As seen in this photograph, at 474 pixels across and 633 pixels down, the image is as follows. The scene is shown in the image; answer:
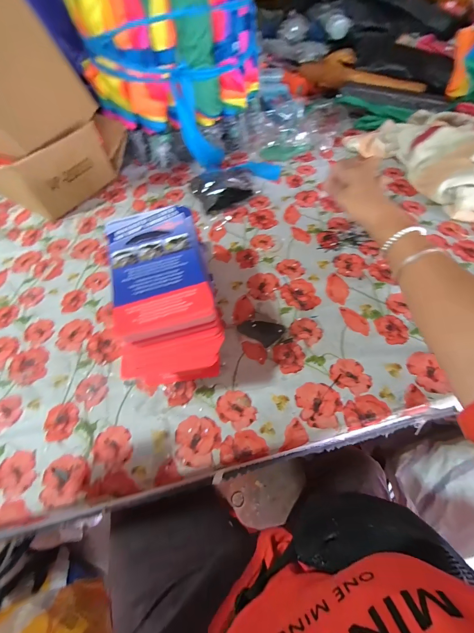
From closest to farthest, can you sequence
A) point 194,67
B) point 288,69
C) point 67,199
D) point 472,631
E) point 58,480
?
point 472,631, point 58,480, point 194,67, point 67,199, point 288,69

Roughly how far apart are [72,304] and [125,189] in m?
0.288

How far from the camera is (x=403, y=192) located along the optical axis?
47.6cm

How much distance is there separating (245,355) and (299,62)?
0.779 m

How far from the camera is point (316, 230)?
0.441 m

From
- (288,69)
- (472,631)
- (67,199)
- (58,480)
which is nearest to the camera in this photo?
(472,631)

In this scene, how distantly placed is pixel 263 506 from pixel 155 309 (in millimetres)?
864

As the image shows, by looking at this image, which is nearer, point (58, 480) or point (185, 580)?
point (58, 480)

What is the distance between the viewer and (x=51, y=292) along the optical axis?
40.4 centimetres

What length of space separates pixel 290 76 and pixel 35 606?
1.354m

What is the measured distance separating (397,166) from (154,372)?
581 mm

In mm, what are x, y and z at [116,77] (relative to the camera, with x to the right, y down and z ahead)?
(-202, -402, 455)

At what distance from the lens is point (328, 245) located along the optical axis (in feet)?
1.379

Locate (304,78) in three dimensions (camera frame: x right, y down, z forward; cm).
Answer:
(17.2, -60.4, 68.9)

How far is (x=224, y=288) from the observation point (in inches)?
15.21

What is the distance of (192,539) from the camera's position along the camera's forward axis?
0.396 m

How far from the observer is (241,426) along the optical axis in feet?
0.923

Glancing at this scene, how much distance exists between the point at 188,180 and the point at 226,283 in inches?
10.09

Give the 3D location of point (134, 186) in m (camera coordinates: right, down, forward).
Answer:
(-0.211, -0.266, 0.553)

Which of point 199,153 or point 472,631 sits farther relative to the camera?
point 199,153

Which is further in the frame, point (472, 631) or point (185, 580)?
point (185, 580)

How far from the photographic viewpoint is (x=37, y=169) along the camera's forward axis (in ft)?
1.440

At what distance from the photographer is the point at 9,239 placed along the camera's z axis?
48.1 centimetres
